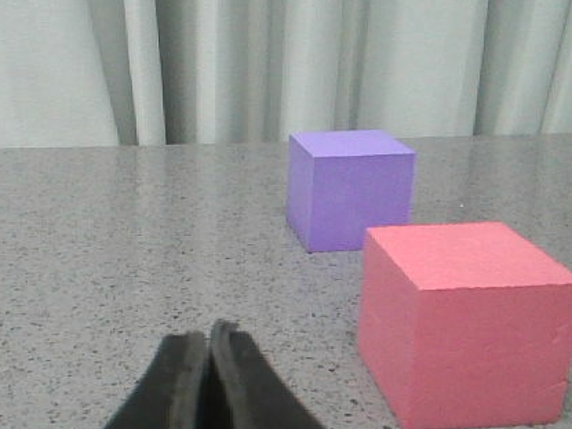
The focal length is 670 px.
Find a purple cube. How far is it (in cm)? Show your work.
Location: (349, 181)
Opposite edges: (288, 191), (411, 191)
Size in pixels = 411 - 288 = 123 px
True size ≈ 7.7 cm
Depth = focal length · true size / size in pixels = 670 · 7.7 / 123 = 41.9 cm
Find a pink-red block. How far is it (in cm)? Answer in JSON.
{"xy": [472, 313], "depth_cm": 23.6}
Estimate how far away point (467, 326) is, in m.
0.238
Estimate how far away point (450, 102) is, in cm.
66.7
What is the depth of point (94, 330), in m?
0.322
